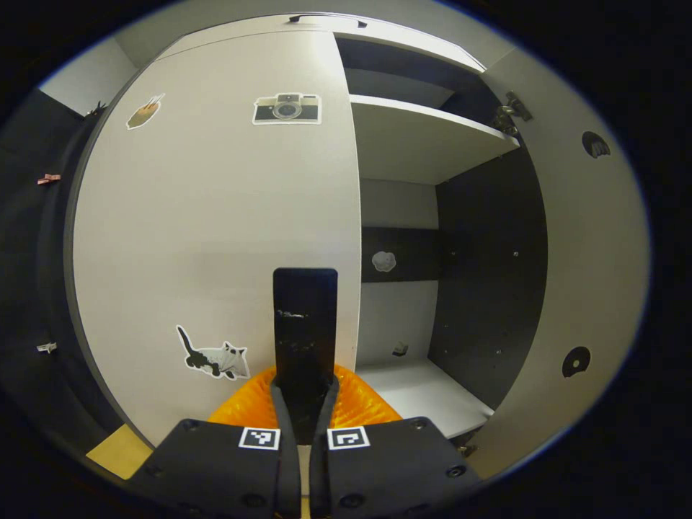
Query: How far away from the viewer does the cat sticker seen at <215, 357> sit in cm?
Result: 12.8
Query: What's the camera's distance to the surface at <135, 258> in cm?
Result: 11.4
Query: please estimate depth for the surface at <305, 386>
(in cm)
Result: 10.2
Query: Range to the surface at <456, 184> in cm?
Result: 39.4
